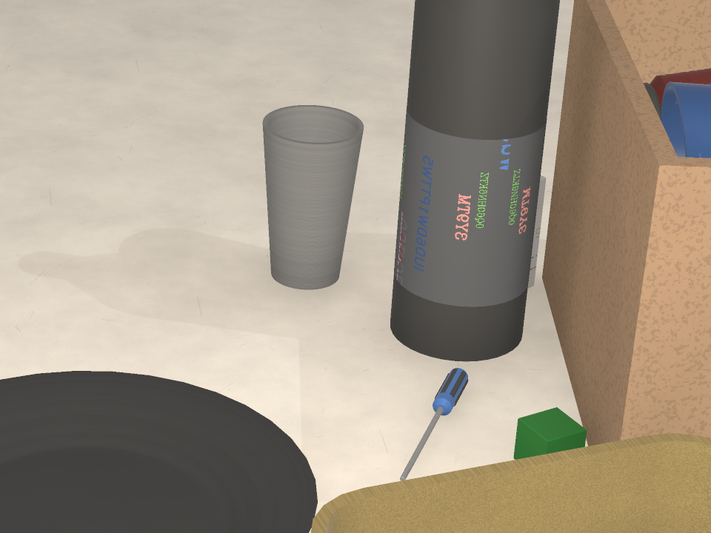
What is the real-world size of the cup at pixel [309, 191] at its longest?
4.9 inches.
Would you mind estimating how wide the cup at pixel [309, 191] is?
2.2 inches.
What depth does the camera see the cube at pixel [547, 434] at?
44.4 inches.
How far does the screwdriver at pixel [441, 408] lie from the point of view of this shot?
46.7 inches.
